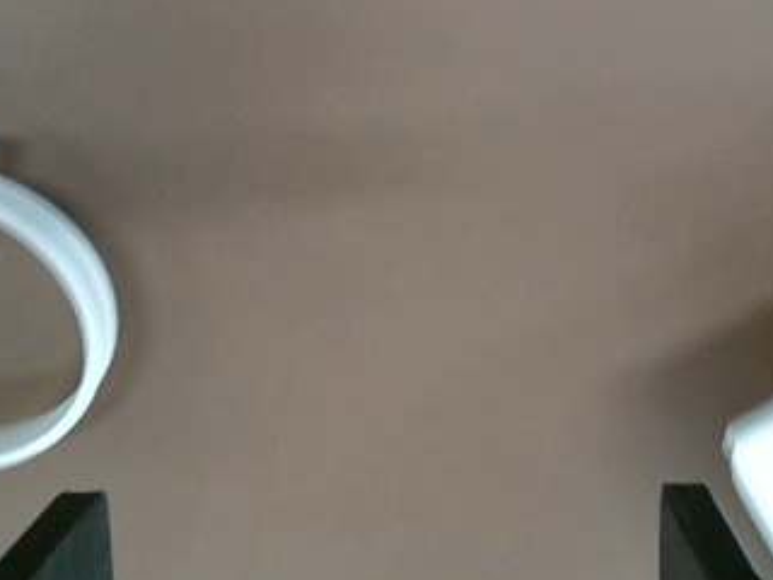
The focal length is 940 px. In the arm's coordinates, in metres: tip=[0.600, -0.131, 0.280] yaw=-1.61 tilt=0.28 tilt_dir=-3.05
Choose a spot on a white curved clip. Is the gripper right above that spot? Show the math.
White curved clip: pixel (97, 320)
Spot straight below the gripper: (402, 70)
Error right in the image: about -0.153 m
Error up in the image: about -0.119 m
Image right, in the arm's axes = (cos(yaw), sin(yaw)) = (cos(-1.61), sin(-1.61)) = (-0.039, -0.999)
Image up, in the arm's axes = (-sin(yaw), cos(yaw)) = (0.999, -0.039)
Move = error right * image right + error up * image up = -0.153 * (-0.039, -0.999) + (-0.119) * (0.999, -0.039) = (-0.113, 0.157) m
Goal = tip + move = (0.600, -0.131) + (-0.113, 0.157) = (0.487, 0.026) m
Distance to move = sqrt((-0.113)^2 + 0.157^2) = 0.193 m
Lined up (within 0.02 m)? 0.193 >= 0.02, so no
